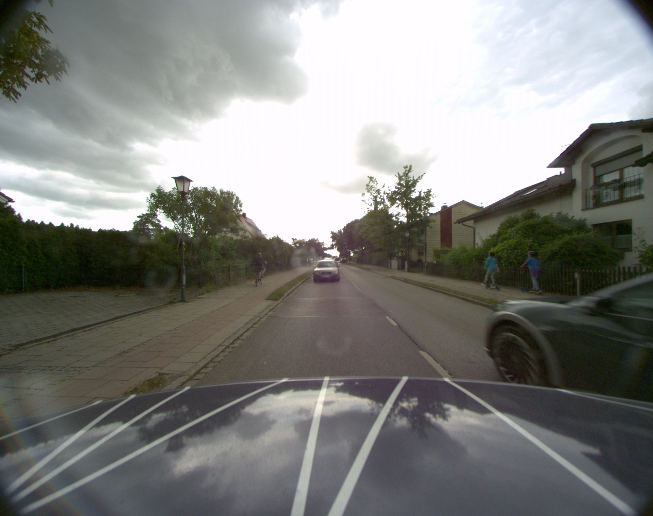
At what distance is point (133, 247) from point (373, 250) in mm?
45272

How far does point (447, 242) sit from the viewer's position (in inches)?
1189

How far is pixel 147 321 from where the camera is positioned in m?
6.03

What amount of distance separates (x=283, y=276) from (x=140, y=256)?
32.0 ft

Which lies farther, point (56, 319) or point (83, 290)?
point (83, 290)

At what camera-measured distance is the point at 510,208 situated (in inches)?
599

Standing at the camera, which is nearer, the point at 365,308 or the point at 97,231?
the point at 365,308

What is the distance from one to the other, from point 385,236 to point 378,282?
1604 centimetres

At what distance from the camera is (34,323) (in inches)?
217

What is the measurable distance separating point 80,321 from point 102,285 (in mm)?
6696

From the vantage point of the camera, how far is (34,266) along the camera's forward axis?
905 centimetres

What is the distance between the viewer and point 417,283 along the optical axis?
1305cm

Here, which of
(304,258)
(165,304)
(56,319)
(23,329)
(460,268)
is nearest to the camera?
(23,329)

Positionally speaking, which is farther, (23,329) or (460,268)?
(460,268)

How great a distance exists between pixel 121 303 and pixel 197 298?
7.36 feet

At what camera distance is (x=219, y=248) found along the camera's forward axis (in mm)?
14504

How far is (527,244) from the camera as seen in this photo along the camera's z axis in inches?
393

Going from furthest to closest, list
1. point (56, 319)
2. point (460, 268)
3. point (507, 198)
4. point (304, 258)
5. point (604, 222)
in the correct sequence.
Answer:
point (304, 258) → point (507, 198) → point (460, 268) → point (604, 222) → point (56, 319)

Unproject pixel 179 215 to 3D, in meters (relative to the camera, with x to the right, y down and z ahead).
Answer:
(-5.63, -1.63, 8.95)

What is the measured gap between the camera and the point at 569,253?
7.81m

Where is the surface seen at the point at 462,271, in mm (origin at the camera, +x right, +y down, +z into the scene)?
(8156, 830, 13850)

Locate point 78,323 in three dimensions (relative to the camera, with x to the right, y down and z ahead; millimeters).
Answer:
(-5937, 1583, 5573)

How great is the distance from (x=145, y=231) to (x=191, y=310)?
4710 centimetres
